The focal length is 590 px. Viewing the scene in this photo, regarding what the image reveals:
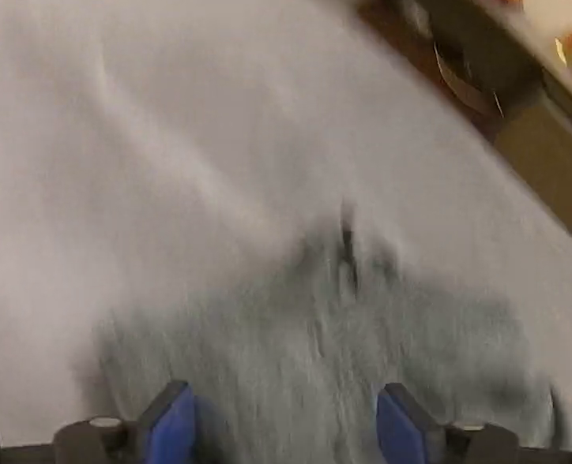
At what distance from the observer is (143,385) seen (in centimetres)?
17.8

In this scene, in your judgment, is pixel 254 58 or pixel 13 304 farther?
pixel 254 58

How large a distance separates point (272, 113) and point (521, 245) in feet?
0.825

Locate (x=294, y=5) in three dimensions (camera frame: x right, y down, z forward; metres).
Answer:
(0.008, -0.208, 0.512)

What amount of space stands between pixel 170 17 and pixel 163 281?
21.4 cm

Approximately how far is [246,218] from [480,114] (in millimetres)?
1329

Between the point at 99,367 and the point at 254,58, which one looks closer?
the point at 99,367

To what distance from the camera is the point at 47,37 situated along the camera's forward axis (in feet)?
0.956

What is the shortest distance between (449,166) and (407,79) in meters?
0.120

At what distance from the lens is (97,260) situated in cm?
22.7

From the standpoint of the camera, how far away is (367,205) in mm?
367

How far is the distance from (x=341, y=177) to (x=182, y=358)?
0.209m

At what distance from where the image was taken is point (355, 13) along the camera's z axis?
4.806 ft

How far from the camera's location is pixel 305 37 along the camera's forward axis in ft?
1.556

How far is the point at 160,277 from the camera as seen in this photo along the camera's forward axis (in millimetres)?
242

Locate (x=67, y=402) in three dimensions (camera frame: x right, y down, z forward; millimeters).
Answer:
(-74, 57, 184)

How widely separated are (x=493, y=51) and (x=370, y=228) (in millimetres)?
1426

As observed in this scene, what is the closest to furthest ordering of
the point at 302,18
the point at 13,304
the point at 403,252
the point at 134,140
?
1. the point at 13,304
2. the point at 134,140
3. the point at 403,252
4. the point at 302,18

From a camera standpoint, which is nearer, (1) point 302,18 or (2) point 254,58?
(2) point 254,58

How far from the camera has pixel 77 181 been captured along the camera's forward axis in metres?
0.246

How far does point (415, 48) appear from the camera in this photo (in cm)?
148.4

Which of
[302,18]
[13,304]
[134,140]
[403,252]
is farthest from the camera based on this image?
[302,18]

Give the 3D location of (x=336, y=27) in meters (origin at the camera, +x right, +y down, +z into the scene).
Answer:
(0.048, -0.195, 0.534)
